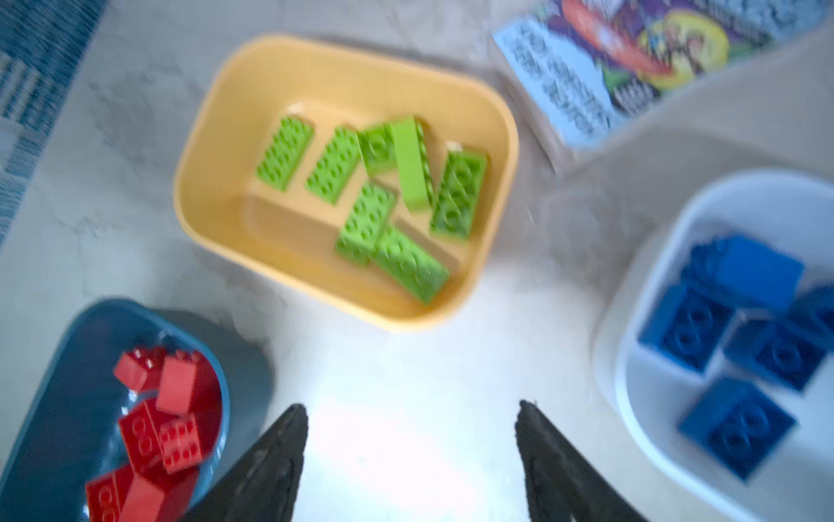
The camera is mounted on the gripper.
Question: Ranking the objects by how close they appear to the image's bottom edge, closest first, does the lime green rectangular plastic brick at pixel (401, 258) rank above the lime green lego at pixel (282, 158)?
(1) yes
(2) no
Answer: 1

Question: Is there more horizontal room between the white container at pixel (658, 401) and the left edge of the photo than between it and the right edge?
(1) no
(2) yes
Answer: 2

